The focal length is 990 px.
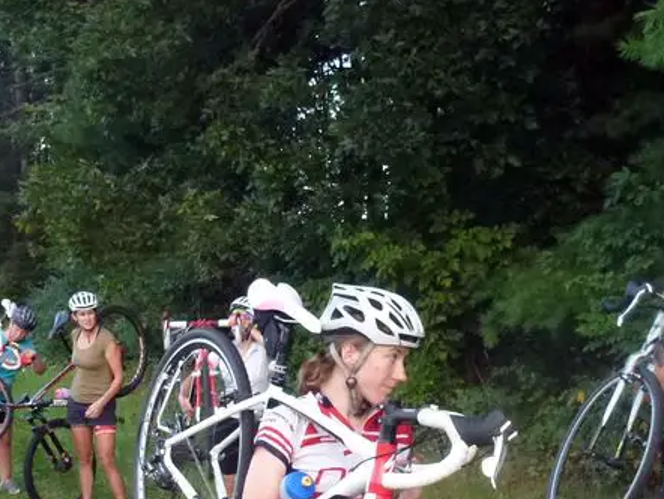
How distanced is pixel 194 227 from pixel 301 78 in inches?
97.1

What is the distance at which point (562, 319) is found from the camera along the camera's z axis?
8142mm

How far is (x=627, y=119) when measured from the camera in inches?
366

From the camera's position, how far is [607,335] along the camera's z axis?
292 inches

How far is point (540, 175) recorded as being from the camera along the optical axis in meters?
10.2

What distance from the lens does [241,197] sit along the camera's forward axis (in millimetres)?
13292

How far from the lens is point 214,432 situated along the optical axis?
157 inches

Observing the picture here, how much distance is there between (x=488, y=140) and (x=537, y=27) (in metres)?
1.15

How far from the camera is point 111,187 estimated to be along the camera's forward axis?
1293 centimetres

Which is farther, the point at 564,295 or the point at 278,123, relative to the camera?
the point at 278,123

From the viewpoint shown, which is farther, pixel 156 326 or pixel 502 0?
pixel 156 326

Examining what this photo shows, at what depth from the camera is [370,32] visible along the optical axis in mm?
10041

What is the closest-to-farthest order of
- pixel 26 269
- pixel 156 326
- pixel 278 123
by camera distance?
1. pixel 278 123
2. pixel 156 326
3. pixel 26 269

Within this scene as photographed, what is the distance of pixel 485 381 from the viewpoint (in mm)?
10116

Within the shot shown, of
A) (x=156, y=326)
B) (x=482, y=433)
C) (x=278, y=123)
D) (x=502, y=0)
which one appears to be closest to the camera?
(x=482, y=433)

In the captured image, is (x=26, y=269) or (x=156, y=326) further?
(x=26, y=269)

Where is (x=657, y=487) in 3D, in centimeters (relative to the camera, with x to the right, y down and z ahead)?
(252, 184, 743)

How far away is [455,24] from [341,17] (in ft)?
3.69

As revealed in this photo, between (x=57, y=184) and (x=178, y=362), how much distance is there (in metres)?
9.18

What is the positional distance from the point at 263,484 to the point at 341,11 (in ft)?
26.1

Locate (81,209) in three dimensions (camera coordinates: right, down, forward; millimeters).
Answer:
(-3195, -483, 12829)

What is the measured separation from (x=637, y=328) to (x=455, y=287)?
9.66 feet

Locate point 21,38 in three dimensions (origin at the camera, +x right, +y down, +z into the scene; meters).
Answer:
(-4.12, -2.76, 13.65)
